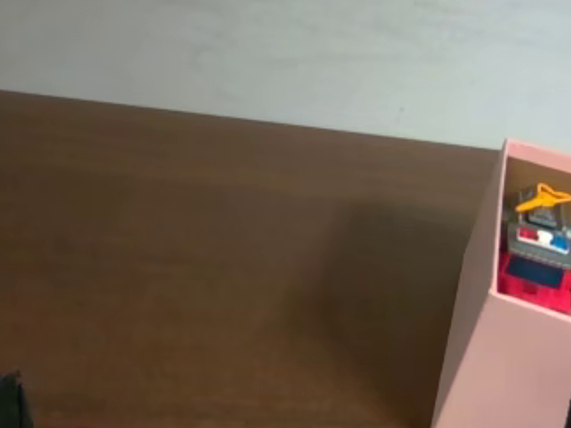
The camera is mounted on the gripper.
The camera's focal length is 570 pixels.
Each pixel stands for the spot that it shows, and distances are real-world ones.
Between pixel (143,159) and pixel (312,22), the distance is 8.6 in.
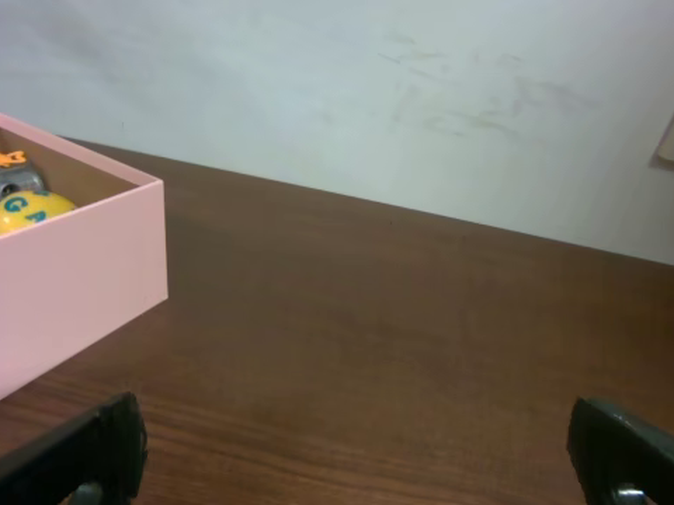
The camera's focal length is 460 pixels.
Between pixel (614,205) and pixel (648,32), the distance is 8.3 in.
